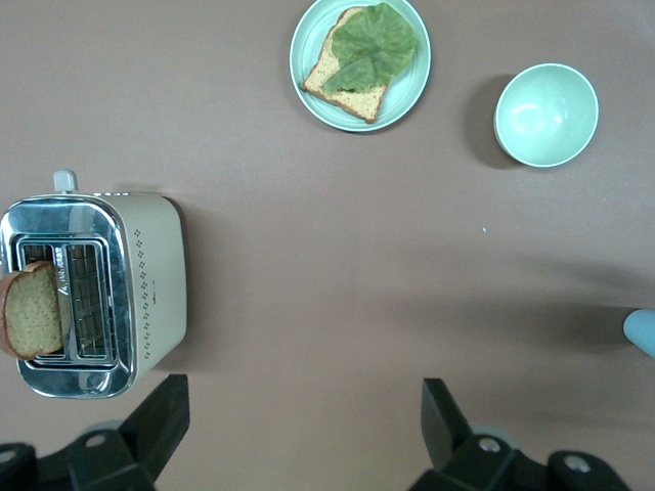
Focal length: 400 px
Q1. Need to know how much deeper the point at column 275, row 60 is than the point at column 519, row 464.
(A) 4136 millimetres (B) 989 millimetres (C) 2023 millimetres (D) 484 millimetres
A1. (D)

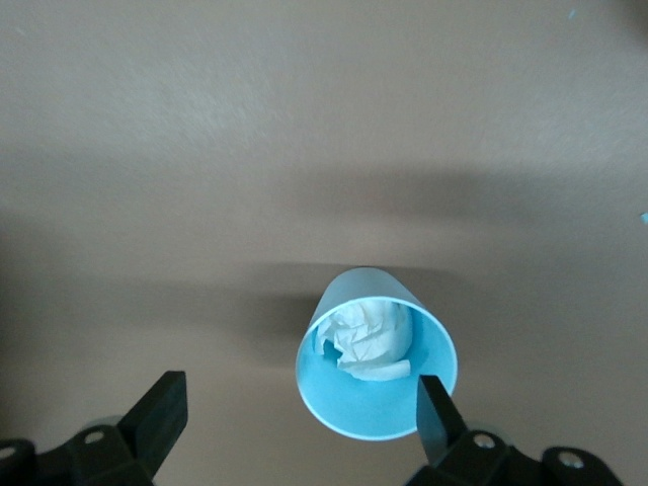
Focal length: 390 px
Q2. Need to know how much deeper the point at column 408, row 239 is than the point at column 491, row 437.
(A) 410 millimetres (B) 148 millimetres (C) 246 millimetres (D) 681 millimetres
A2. (B)

